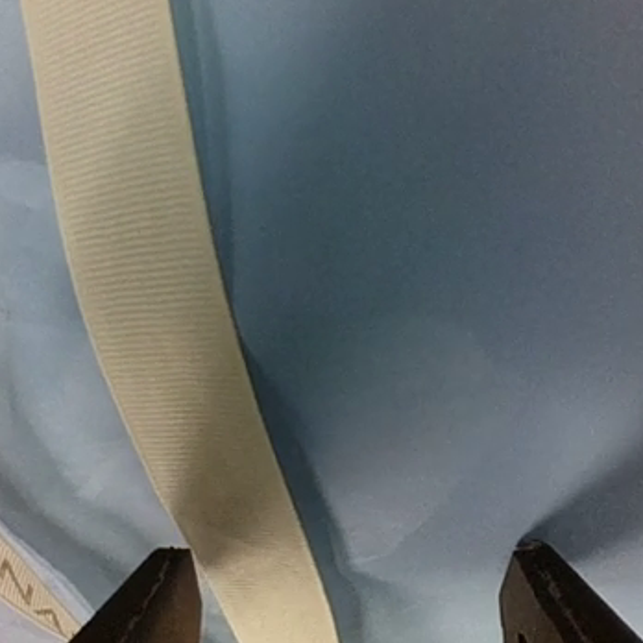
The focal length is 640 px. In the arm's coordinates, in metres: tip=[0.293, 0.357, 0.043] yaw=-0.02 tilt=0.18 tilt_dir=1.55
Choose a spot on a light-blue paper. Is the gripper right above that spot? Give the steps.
Light-blue paper: at (573, 121)
Going straight down, the gripper lands at: (362, 571)
Error right in the image ≈ 0.024 m
Error up in the image ≈ 0.071 m
Image right, in the arm's axes = (cos(yaw), sin(yaw)) = (cos(-0.02), sin(-0.02)) = (1.000, -0.020)
Image up, in the arm's axes = (-sin(yaw), cos(yaw)) = (0.020, 1.000)
Move = error right × image right + error up × image up = 0.024 × (1.000, -0.020) + 0.071 × (0.020, 1.000) = (0.025, 0.071) m
Target = tip + move = (0.293, 0.357) + (0.025, 0.071) = (0.318, 0.428) m
Distance to move = √(0.025² + 0.071²) = 0.075 m
Lined up (within 0.02 m)? 0.075 ≥ 0.02, so no
